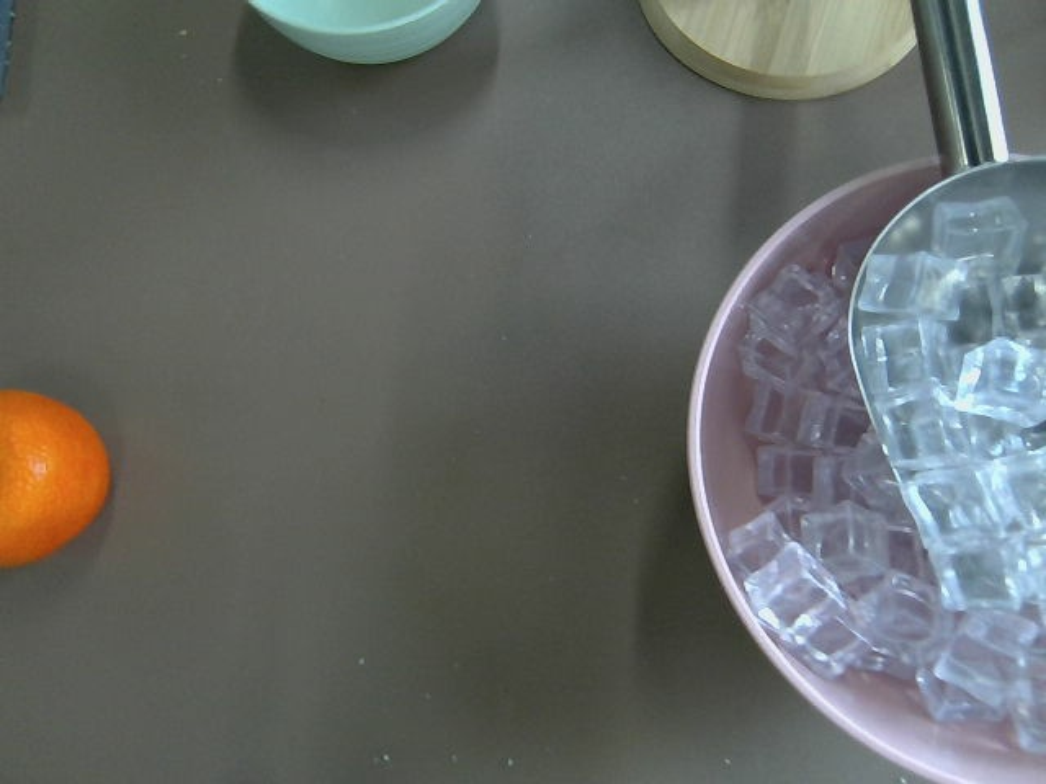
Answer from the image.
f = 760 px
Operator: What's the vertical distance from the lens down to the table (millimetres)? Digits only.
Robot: 336
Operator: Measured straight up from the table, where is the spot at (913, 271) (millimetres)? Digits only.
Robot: 94
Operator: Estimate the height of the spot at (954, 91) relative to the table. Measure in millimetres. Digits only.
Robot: 121
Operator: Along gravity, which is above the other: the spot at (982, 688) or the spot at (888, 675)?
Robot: spot at (982, 688)
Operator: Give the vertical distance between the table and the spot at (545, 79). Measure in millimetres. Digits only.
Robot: 0
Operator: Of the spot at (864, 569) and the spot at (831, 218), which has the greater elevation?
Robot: spot at (831, 218)
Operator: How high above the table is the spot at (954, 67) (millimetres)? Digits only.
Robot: 124
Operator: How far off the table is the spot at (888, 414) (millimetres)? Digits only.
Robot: 87
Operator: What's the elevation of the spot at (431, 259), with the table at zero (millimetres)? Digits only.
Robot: 0
